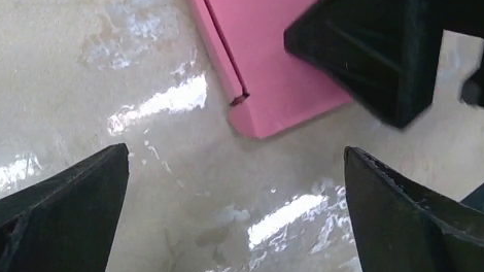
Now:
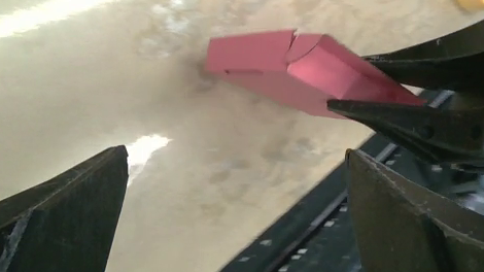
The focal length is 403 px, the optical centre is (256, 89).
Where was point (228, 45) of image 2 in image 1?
moved
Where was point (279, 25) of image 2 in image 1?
hidden
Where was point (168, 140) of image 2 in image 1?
hidden
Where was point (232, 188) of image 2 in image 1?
[236, 250]
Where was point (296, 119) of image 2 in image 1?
hidden
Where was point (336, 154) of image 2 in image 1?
hidden
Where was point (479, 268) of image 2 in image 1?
on the gripper
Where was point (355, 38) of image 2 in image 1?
hidden
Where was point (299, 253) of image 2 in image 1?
out of view
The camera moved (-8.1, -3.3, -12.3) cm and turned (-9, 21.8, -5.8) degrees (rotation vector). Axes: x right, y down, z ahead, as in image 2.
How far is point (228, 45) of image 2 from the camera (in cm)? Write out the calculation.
In image 1: it moved, so can't triangulate
Depth by eye ≈ 26.9 cm
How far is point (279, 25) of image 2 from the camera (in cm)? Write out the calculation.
In image 1: hidden, so can't triangulate
Depth by eye ≈ 37.1 cm
